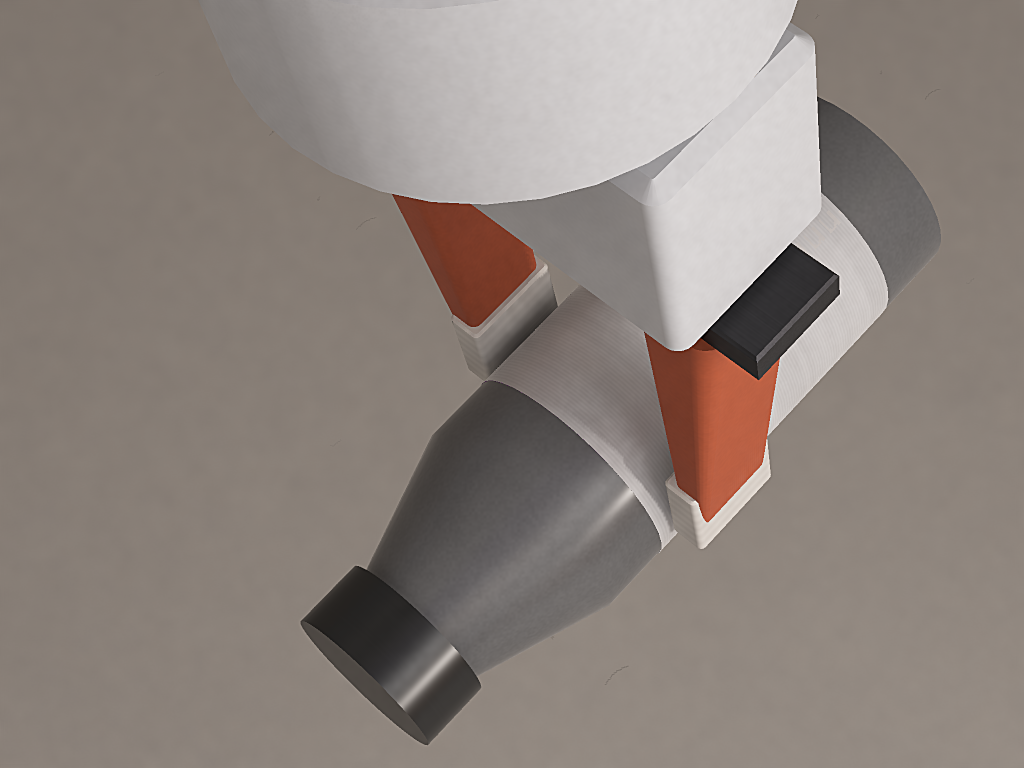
The estimated depth of pixel 841,378 from the camera is 36.9 inches.
Judging by eye, the bottle seen at 582,463 is 14.3 inches from the camera.
The distance from the camera to pixel 986,16 comes out to 45.5 inches.
